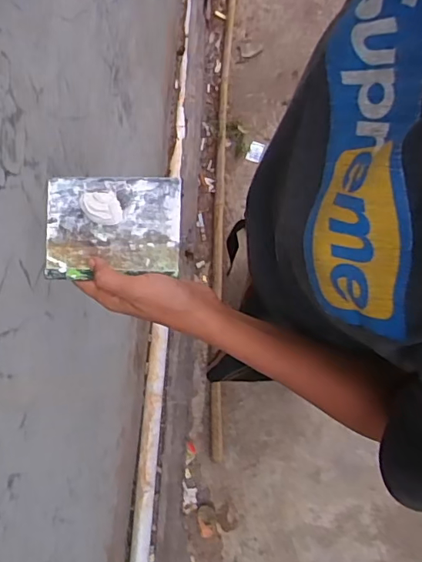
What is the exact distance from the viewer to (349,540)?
131.7 centimetres

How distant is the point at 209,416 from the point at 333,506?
0.39 metres

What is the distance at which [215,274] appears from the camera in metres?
1.43

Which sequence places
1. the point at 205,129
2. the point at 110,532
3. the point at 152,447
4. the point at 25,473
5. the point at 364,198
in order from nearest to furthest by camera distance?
the point at 364,198 < the point at 25,473 < the point at 110,532 < the point at 152,447 < the point at 205,129

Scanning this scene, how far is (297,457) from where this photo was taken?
1.37 meters

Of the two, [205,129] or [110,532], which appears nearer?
[110,532]

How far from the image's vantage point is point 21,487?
54.9cm

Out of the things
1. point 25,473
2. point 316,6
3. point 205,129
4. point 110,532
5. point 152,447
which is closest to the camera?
point 25,473

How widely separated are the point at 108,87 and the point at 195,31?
0.99 metres

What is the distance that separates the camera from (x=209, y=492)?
133.3 cm

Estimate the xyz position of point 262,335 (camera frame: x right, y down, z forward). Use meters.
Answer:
(0.045, 0.047, 0.435)

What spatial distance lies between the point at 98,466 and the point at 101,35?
2.370 ft

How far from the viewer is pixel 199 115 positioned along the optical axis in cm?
156.1

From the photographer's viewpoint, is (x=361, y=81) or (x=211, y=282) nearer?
(x=361, y=81)

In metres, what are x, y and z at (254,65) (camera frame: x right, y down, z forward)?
(0.148, -0.735, 1.639)

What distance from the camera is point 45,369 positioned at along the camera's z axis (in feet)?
1.93

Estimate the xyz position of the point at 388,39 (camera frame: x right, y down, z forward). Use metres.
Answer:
(0.100, -0.136, 0.273)

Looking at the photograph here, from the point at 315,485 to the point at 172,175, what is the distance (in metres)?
0.95

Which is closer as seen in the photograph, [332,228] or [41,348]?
[332,228]

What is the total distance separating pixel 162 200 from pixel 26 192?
16.9 cm

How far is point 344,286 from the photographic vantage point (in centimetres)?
29.7

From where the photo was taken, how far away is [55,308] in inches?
23.75

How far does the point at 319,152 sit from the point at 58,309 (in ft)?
1.35
